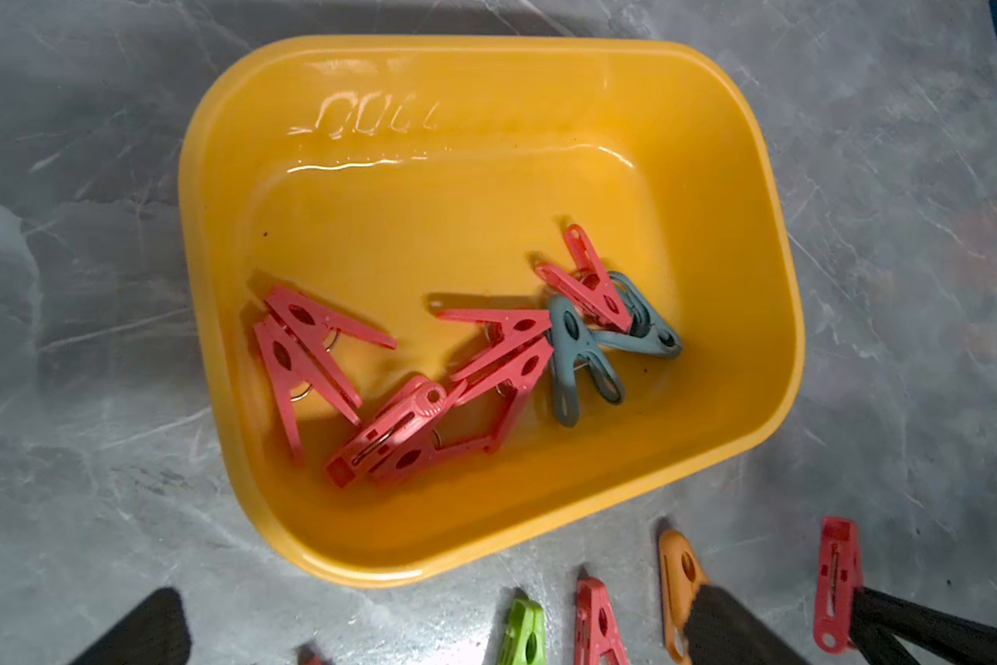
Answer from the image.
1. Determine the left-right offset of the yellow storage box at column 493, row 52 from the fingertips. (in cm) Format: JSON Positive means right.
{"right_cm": 1.6}
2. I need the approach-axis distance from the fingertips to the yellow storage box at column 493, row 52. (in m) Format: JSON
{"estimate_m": 0.145}
